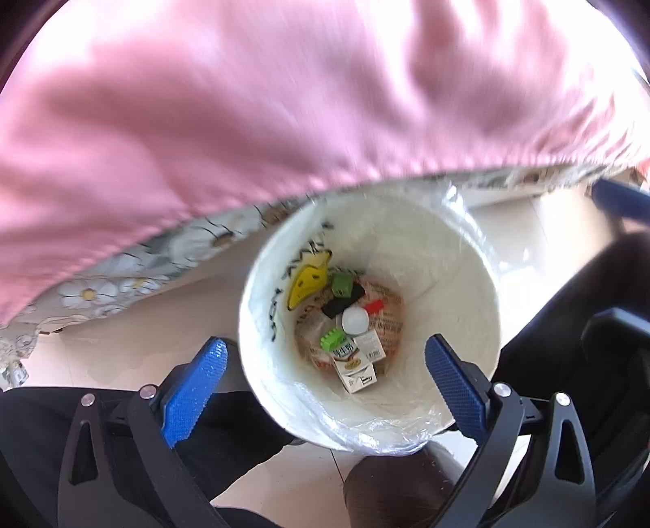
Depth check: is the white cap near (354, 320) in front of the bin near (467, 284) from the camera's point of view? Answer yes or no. No
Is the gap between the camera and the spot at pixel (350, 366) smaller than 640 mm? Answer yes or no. Yes
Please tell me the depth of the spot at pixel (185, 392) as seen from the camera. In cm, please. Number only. 7.0
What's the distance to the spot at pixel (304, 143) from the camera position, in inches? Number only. 3.4
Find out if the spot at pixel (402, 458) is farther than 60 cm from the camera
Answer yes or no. No
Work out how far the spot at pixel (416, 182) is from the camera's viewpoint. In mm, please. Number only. 213
